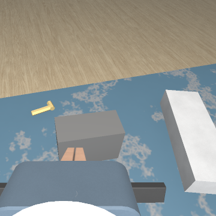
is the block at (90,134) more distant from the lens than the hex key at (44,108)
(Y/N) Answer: N.
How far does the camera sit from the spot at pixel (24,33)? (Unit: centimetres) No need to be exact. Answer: 181
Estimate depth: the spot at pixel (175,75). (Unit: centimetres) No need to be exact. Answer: 49
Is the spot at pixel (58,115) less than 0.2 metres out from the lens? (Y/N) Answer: N.
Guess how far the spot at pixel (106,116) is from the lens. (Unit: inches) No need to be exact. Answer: 11
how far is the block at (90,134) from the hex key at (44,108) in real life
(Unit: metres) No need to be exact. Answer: 0.14
